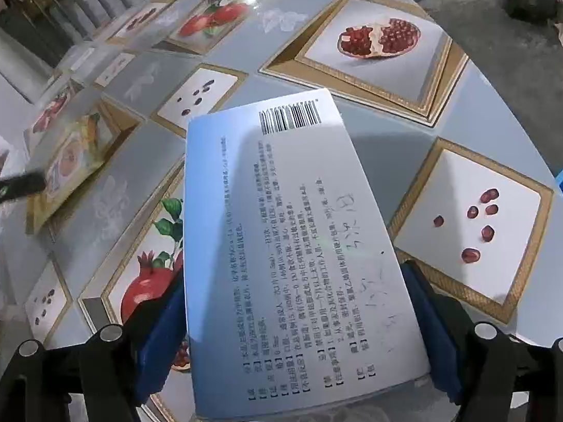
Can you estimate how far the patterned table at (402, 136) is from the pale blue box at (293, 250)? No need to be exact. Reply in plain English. Around 9 cm, point to point.
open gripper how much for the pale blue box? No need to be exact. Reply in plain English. Best guess: 7 cm.
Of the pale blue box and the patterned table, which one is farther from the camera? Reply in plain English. The patterned table lies farther out.
